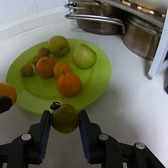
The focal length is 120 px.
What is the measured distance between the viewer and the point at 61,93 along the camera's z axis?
201 millimetres

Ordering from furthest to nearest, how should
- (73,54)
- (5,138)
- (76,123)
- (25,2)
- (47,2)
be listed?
(47,2) > (25,2) > (73,54) > (5,138) > (76,123)

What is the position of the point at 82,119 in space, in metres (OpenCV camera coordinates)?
(-0.001, 0.031, 0.105)

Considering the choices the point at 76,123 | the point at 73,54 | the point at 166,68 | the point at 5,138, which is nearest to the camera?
the point at 76,123

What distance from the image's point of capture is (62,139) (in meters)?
0.170

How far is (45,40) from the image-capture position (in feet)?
1.181

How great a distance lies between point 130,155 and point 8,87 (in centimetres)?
13.4

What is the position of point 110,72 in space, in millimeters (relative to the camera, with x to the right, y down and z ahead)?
(51, -21, 230)

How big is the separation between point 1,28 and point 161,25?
1.627 feet

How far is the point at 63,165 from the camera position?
5.67 inches

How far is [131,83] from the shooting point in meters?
0.242

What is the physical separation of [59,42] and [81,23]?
0.527ft

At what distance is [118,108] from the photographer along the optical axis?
205 millimetres

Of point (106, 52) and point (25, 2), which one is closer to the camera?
point (106, 52)

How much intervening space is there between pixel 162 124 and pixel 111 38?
279mm

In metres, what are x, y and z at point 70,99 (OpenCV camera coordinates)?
(-0.021, 0.025, 0.200)

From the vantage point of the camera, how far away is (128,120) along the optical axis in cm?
19.0

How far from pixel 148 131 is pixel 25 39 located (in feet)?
1.424

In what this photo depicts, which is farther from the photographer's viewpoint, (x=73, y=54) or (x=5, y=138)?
(x=73, y=54)

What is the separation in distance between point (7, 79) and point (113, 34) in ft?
1.087

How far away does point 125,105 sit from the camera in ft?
0.684

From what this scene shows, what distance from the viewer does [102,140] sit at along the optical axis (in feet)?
0.259
